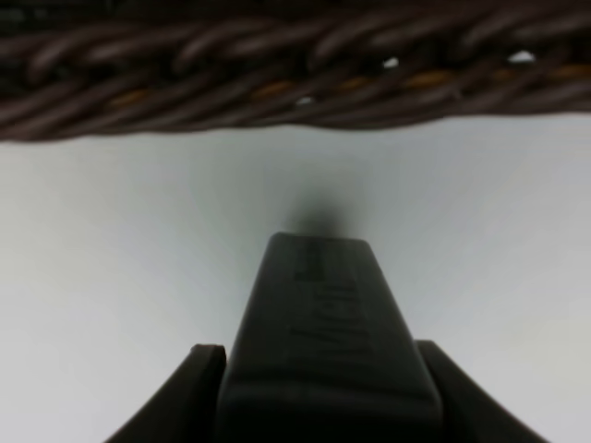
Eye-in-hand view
Tell me how far into the scene the spot at pixel column 308, row 281 sits, measured from the camera. Round it. Don't use digits. -> twelve centimetres
Tell me how far into the scene the spot at pixel column 239, row 307 sits, measured from the camera. Round it. Don't use digits. -> eighteen centimetres
Tell me how far into the scene the spot at pixel column 306, row 133 sits, measured from the camera. Round it. Don't use digits. -> seventeen centimetres
Tell me how far into the scene the spot at pixel column 106, row 393 sits, measured from the camera. Round it. Don't use digits. -> eighteen centimetres
Tell me how far into the scene the spot at pixel column 295, row 225 sits, measured from the camera. Round it. Don't use digits. -> seventeen centimetres
Tell me how far into the scene the spot at pixel column 371, row 156 sits, measured from the camera. Round it. Don't use digits. -> seventeen centimetres
